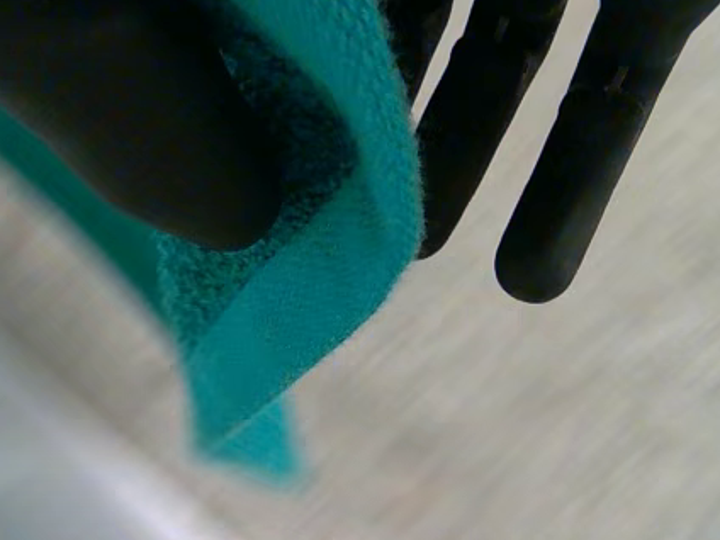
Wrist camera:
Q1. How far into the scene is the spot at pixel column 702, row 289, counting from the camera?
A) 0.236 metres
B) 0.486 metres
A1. B) 0.486 metres

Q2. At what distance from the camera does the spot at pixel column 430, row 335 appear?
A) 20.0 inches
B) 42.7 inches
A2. A) 20.0 inches

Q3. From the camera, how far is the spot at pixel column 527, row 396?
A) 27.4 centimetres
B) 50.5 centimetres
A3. B) 50.5 centimetres

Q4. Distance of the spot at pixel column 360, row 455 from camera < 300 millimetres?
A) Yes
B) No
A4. B) No

